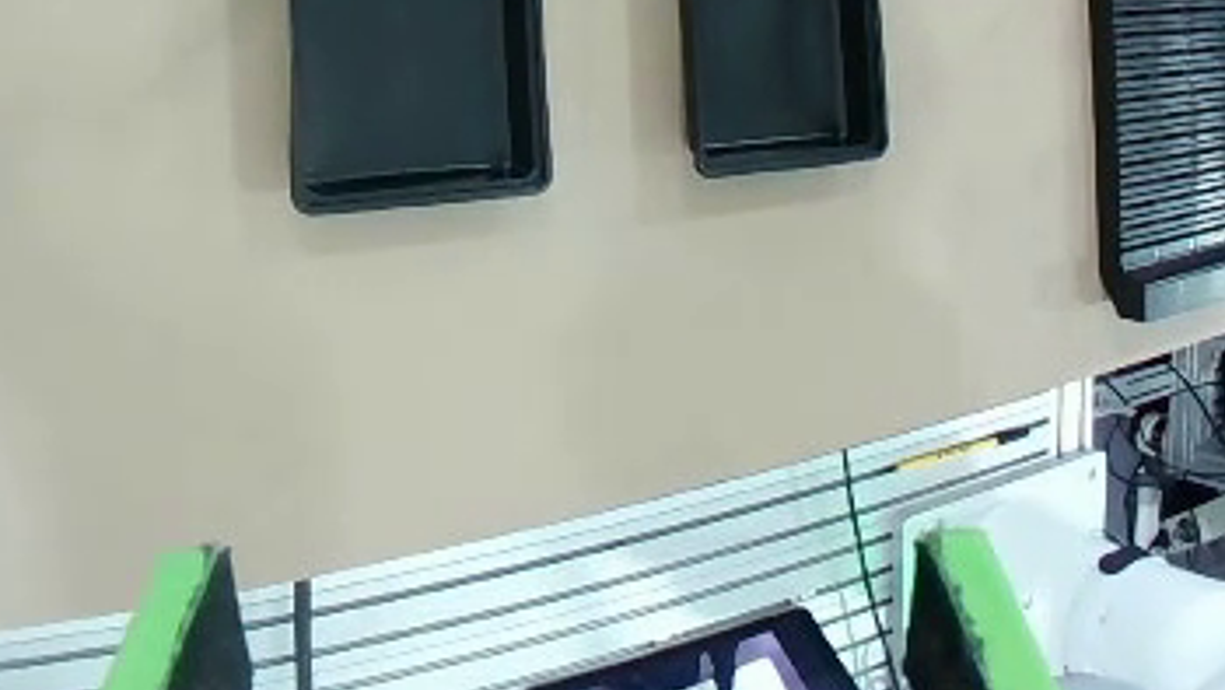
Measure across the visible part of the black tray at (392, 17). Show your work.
Real size: about 12.8 cm
Opposite edges: (291, 21), (536, 12)
Apparent size = sqrt((536 - 291)^2 + (21 - 12)^2) = 245 px
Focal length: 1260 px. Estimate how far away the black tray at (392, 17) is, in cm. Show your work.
Depth = focal length * real size / apparent size = 1260 * 12.8 / 245 = 65.8 cm
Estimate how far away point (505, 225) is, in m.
0.685
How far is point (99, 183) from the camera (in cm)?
59.1
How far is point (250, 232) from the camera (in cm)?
62.5
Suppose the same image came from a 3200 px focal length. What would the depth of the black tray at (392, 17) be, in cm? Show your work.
Depth = focal length * real size / apparent size = 3200 * 12.8 / 245 = 167.2 cm
